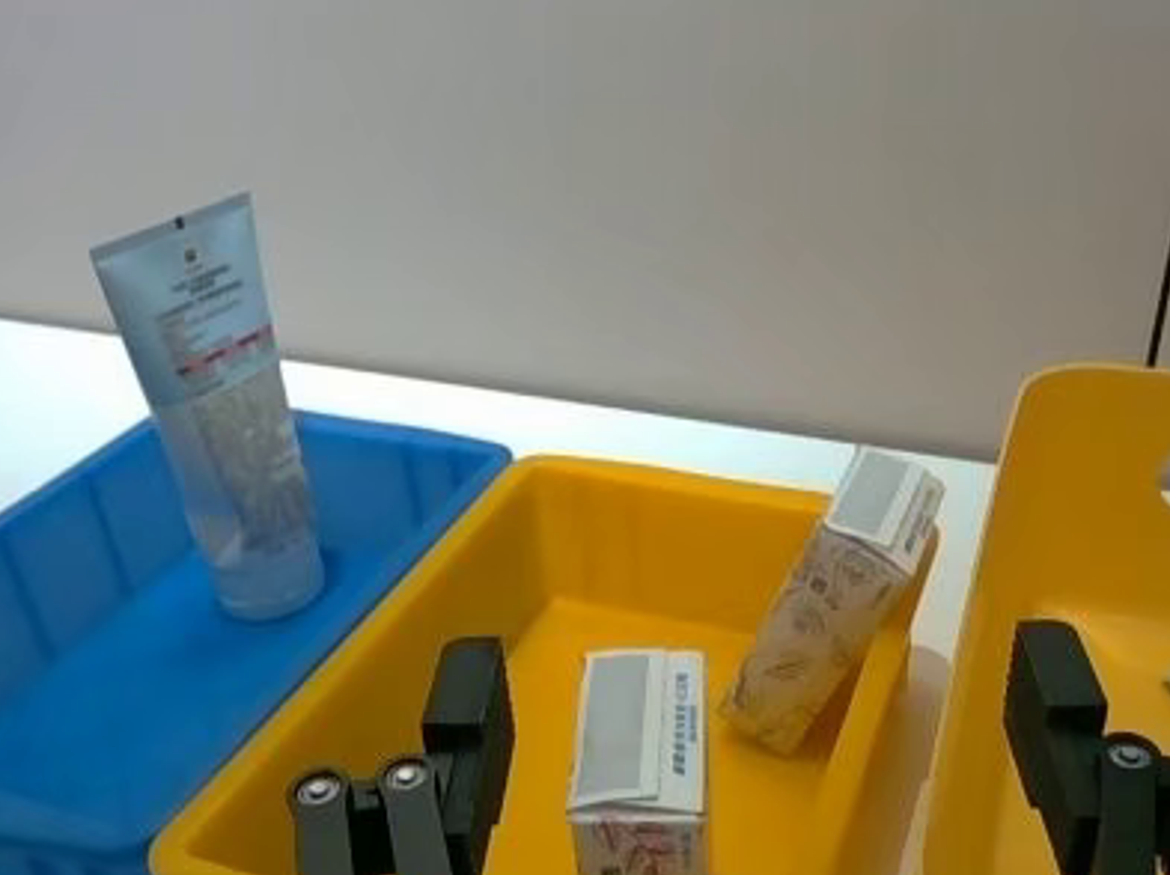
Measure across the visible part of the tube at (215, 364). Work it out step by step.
Real span ~ 15.8 cm
Opposite edges: (169, 224), (297, 608)
Apparent span = sqrt((297 - 169)**2 + (608 - 224)**2) = 405 px
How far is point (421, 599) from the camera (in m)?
0.411
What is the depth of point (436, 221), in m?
0.620
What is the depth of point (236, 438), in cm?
42.4
